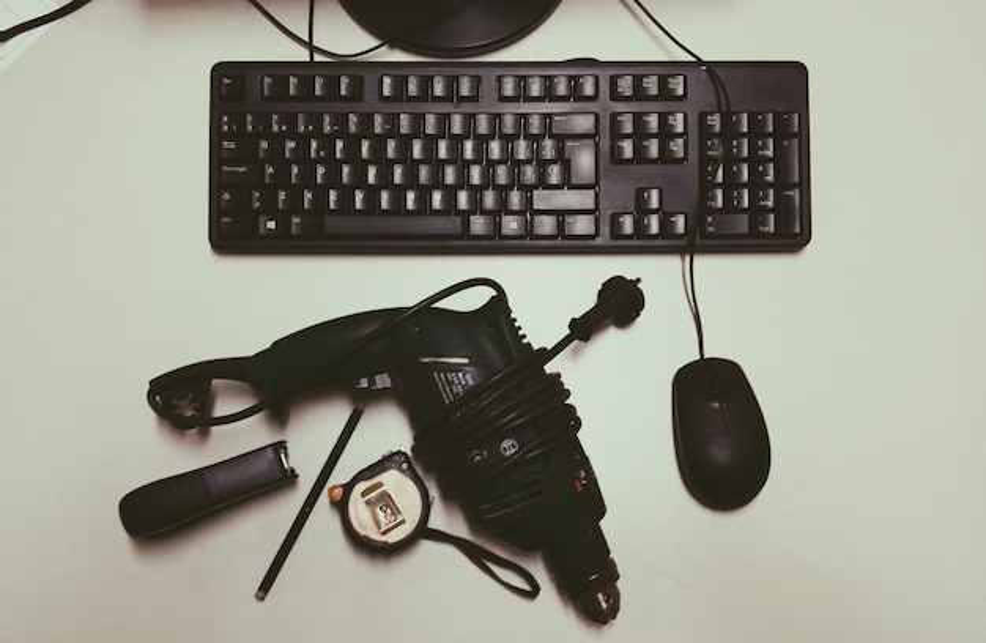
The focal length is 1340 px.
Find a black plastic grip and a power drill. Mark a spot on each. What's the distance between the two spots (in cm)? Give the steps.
Black plastic grip: at (203, 490), depth: about 97.2 cm
Power drill: at (455, 415), depth: about 94.5 cm
Offset in the image plane: about 19.3 cm
Depth offset = 97.2 - 94.5 = 2.7 cm
Distance = sqrt(offset in the image plane^2 + depth offset^2) = sqrt(19.3^2 + 2.7^2) = 19.5 cm
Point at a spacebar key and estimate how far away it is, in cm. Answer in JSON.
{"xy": [394, 226], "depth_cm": 99.5}
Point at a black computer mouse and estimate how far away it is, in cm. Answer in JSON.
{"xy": [719, 434], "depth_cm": 98.6}
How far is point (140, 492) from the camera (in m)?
0.976
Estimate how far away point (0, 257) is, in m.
1.021
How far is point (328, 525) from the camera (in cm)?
99.7
